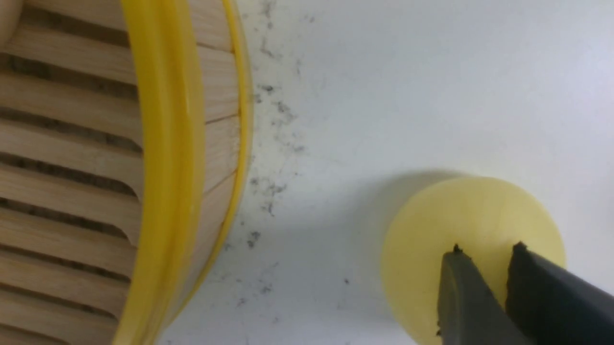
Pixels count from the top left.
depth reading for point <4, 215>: 129 mm
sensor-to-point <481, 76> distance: 138 mm
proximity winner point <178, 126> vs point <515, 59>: Point <178, 126>
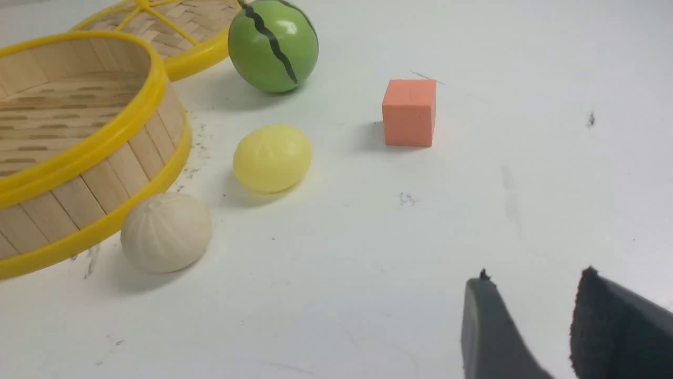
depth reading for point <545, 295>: 239 mm
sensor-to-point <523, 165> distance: 309 mm
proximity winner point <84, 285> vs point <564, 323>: Point <564, 323>
